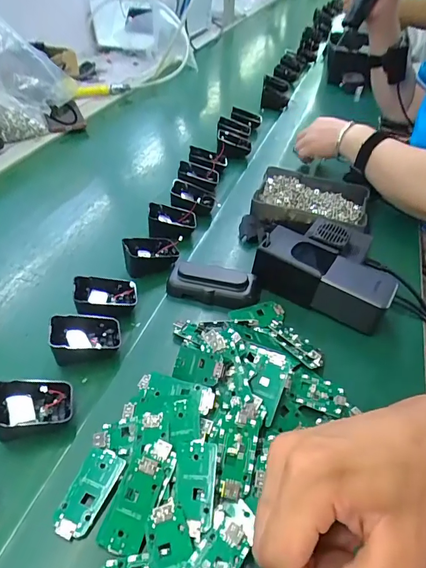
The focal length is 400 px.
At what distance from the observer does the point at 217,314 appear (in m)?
0.469

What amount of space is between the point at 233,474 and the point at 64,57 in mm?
1064

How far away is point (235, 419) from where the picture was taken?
0.341 m

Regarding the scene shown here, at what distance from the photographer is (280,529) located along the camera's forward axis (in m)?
0.175

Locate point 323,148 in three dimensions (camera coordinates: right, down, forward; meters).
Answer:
(0.194, -0.237, 0.707)

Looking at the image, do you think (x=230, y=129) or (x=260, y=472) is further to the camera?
(x=230, y=129)

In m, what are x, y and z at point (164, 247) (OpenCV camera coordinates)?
(-0.064, -0.049, 0.533)

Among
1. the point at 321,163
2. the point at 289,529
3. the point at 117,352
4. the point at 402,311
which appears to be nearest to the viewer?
the point at 289,529

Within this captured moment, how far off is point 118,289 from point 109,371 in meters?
0.103

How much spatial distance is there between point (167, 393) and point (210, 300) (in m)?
0.137

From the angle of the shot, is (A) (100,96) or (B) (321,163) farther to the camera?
(A) (100,96)

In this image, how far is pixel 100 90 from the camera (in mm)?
1027

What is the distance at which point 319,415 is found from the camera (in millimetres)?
373

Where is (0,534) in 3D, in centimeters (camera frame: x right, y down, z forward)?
(-16.2, 19.0, 30.6)

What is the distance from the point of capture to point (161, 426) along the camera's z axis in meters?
0.334

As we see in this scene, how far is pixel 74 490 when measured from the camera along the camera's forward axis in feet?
1.017

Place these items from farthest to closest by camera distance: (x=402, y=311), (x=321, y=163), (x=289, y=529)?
(x=321, y=163), (x=402, y=311), (x=289, y=529)

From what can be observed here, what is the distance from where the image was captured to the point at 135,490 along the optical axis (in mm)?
303

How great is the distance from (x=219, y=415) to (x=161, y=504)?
87 mm

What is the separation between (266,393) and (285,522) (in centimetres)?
18.8

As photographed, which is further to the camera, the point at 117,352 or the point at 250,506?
the point at 117,352

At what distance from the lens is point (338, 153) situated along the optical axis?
666 mm

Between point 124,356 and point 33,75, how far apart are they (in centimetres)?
62.6
